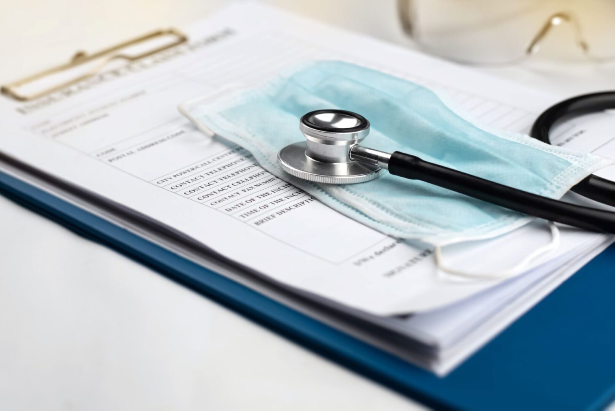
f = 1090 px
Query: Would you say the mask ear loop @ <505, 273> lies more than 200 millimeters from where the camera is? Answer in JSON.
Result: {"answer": true}
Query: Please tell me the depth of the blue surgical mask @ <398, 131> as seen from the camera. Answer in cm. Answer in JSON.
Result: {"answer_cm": 48}
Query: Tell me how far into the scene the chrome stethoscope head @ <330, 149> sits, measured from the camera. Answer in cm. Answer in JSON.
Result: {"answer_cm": 44}
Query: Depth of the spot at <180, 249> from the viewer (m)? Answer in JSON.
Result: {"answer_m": 0.42}
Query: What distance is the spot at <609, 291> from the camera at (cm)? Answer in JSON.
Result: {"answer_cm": 40}
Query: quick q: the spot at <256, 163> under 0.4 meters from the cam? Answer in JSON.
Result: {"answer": false}
